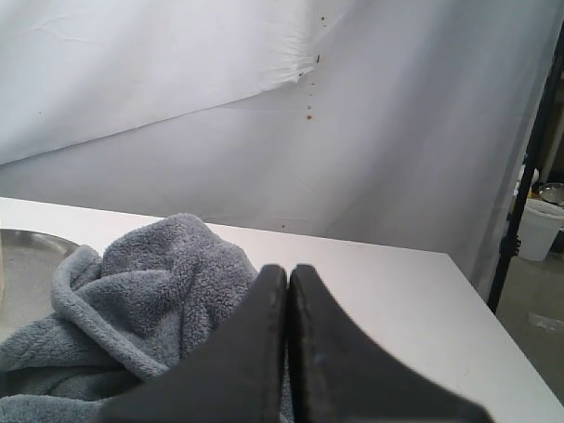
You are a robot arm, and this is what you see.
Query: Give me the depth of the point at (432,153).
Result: About 97.6 centimetres.
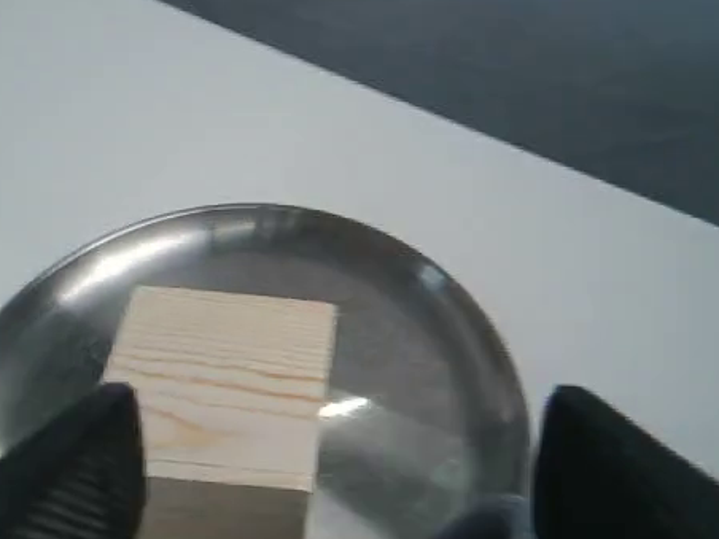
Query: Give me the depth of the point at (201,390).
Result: About 27.9 centimetres.
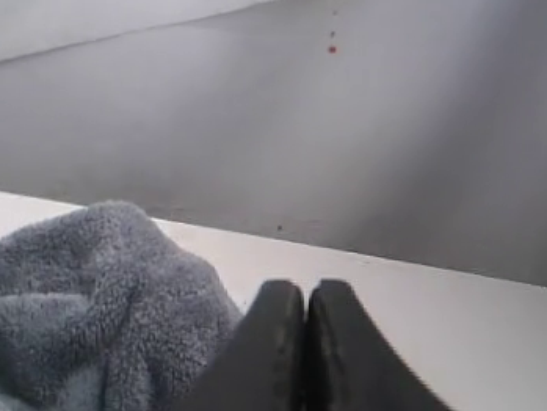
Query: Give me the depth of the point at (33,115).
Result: About 95.2 centimetres.
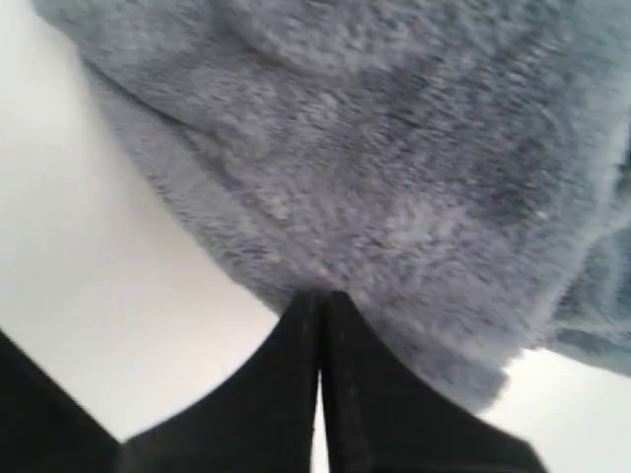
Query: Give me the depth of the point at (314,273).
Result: About 13.2 centimetres.
